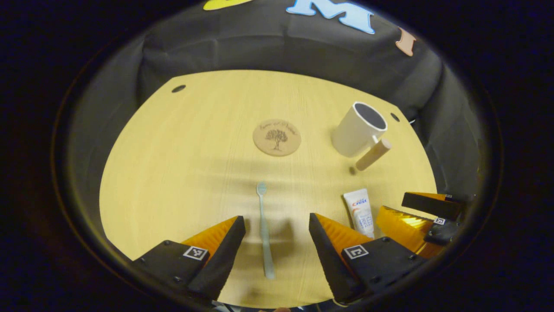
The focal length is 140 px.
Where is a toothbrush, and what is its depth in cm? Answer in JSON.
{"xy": [260, 187], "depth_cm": 21.4}
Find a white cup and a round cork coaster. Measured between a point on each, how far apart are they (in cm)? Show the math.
White cup: pixel (356, 134), depth ≈ 21.7 cm
Round cork coaster: pixel (275, 134), depth ≈ 27.1 cm
Gap in the image plane ≈ 14.6 cm
Depth gap = 27.1 - 21.7 = 5.4 cm
Total distance = √(gap in the image plane² + depth gap²) = √(14.6² + 5.4²) = 15.6 cm
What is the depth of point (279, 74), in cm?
44.0
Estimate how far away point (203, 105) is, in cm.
30.0
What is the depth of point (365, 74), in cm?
45.4
